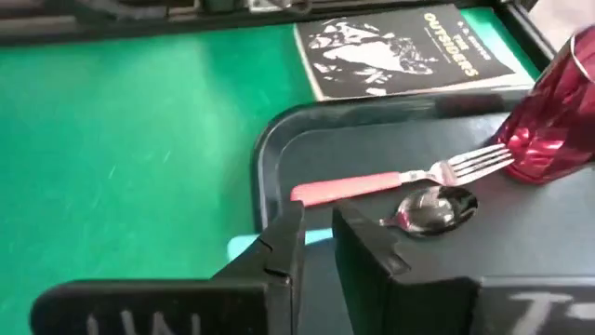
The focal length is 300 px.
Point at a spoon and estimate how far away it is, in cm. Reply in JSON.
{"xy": [437, 208], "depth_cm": 25.5}
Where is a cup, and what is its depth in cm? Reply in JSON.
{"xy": [546, 131], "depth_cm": 23.3}
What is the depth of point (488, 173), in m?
0.26
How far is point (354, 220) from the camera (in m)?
0.09
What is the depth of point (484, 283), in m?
0.04
